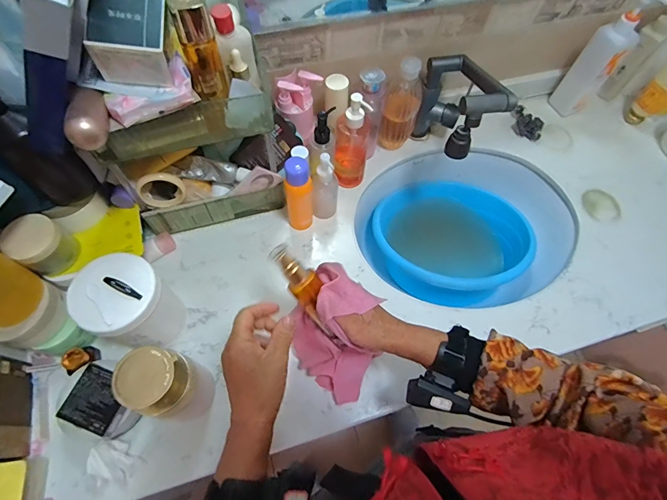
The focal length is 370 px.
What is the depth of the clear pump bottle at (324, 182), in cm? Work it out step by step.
Endpoints: (325, 152), (326, 219)
True span ≈ 11.5 cm
Span in pixels = √((326 − 325)² + (219 − 152)²) = 67 px
Depth = focal length × true span ÷ span in pixels = 370 × 11.5 ÷ 67 = 63.5 cm
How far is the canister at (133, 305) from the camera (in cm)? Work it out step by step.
Endpoints: (66, 307), (184, 307)
True span ≈ 17.3 cm
Span in pixels = 184 − 66 = 118 px
Depth = focal length × true span ÷ span in pixels = 370 × 17.3 ÷ 118 = 54.2 cm
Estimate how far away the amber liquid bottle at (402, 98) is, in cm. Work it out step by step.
Endpoints: (415, 57), (389, 150)
True span ≈ 18.8 cm
Span in pixels = √((415 − 389)² + (150 − 57)²) = 97 px
Depth = focal length × true span ÷ span in pixels = 370 × 18.8 ÷ 97 = 71.7 cm
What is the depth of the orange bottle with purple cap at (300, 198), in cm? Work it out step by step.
Endpoints: (297, 156), (299, 230)
True span ≈ 12.5 cm
Span in pixels = √((299 − 297)² + (230 − 156)²) = 74 px
Depth = focal length × true span ÷ span in pixels = 370 × 12.5 ÷ 74 = 62.5 cm
